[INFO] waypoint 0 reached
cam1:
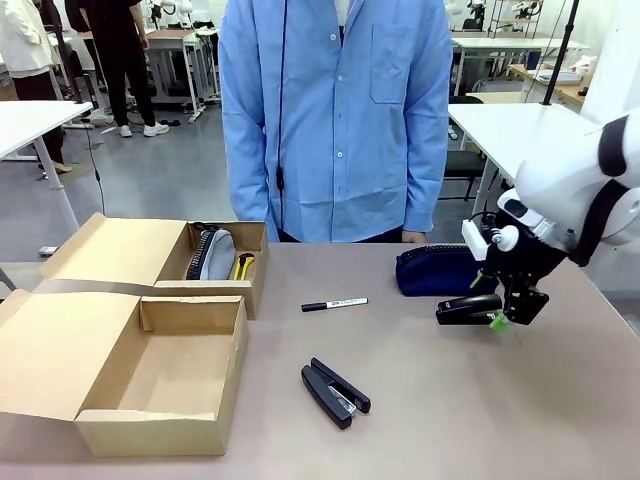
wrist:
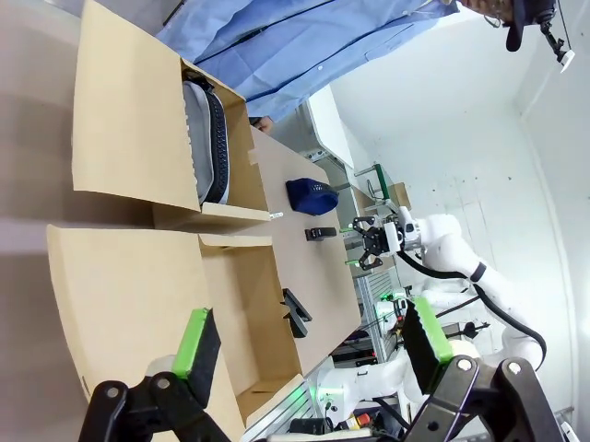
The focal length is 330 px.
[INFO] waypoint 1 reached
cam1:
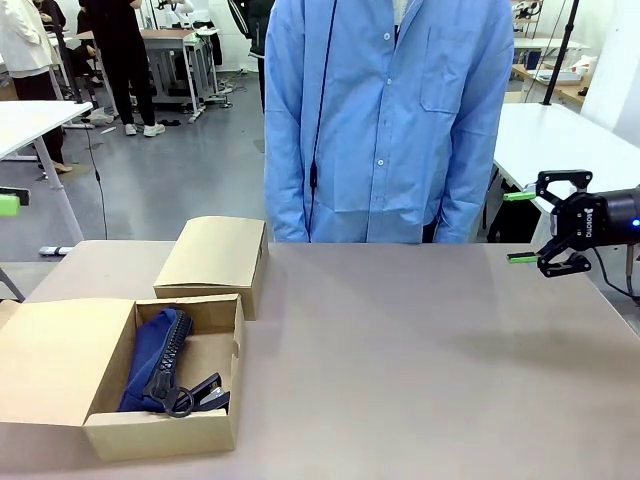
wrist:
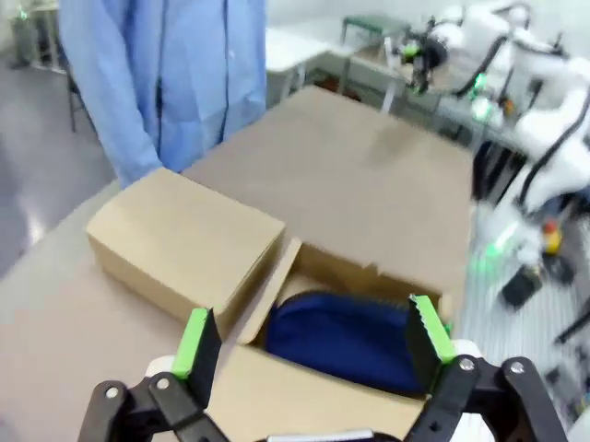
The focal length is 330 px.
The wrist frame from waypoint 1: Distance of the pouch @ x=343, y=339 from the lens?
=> Looks like 38.3 cm.
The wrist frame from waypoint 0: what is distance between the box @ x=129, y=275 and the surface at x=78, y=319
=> Looks like 7.0 cm.
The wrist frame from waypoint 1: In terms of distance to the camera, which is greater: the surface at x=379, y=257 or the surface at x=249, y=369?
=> The surface at x=379, y=257 is the more distant one.
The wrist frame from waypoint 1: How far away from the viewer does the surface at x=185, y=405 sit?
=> The surface at x=185, y=405 sits about 8.0 cm away.
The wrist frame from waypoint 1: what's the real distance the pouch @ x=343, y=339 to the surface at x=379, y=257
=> 23.8 cm
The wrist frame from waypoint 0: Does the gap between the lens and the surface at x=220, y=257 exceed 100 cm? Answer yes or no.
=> no
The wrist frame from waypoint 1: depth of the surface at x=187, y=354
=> It's 10.3 cm away.
